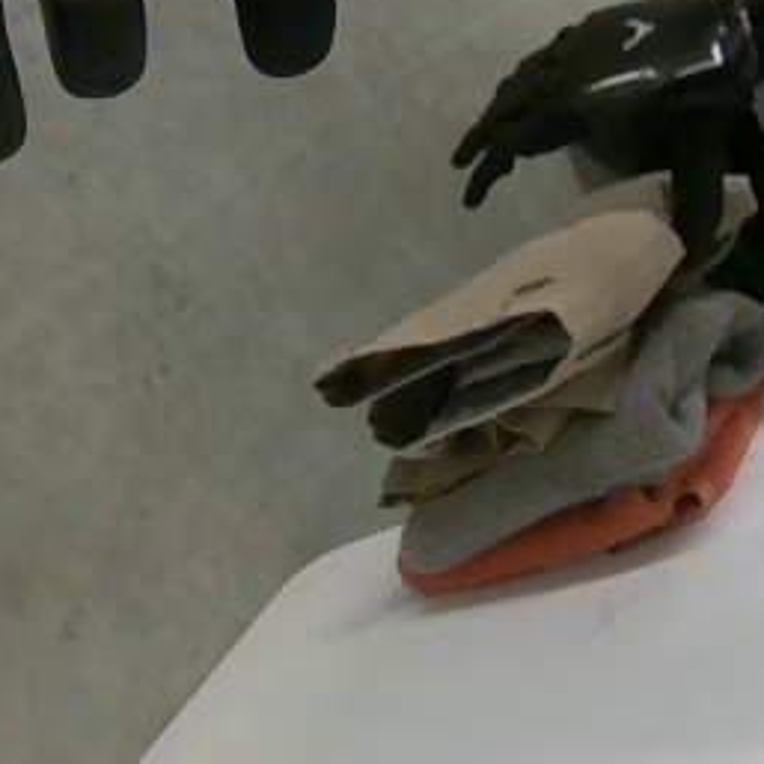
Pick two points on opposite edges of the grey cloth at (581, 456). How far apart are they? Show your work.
Physical size ≈ 23.2 cm
Edges: (450, 567), (759, 307)
Apparent size = √((759 - 450)² + (567 - 307)²) = 404 px
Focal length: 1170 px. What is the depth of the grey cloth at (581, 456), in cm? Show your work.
Depth = focal length · physical size / apparent size = 1170 · 23.2 / 404 = 67.2 cm
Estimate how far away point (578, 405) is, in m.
0.603
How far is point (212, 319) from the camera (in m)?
1.051
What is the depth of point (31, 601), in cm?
82.6
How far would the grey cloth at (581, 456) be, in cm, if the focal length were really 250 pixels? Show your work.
Depth = focal length · physical size / apparent size = 250 · 23.2 / 404 = 14.4 cm
